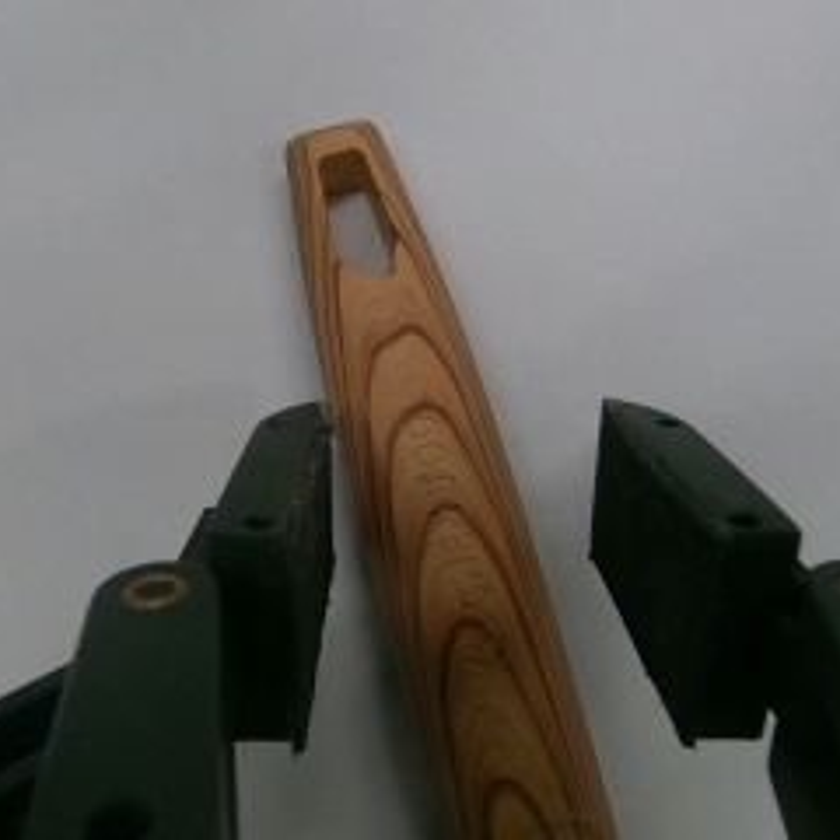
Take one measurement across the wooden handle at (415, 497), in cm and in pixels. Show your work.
True span ~ 2.1 cm
Opposite edges: (361, 514), (509, 470)
Span in the image = sqrt((509 - 361)**2 + (514 - 470)**2) = 154 px
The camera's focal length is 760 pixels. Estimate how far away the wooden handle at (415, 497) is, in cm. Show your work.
Distance from the camera = focal length * true span / span in the image = 760 * 2.1 / 154 = 10.4 cm
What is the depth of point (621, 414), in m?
0.090
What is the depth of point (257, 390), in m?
0.122
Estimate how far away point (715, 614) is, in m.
0.070
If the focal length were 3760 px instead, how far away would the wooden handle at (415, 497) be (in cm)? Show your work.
Distance from the camera = focal length * true span / span in the image = 3760 * 2.1 / 154 = 51.3 cm
